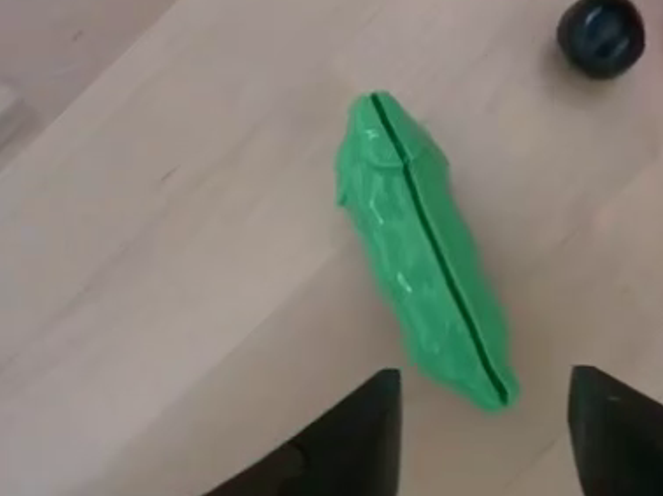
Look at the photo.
Prompt: If a banner gradually covered the image from the top down, which of the dark berry or the green pea pod would be hidden first?
Response: the dark berry

Prompt: With respect to the dark berry, does a leftward slide of the gripper in the camera image move it toward it or away from it?
Response: away from it

Prompt: To set a cup down right next to the dark berry, which side of the image should it go on, left or right?
Response: right

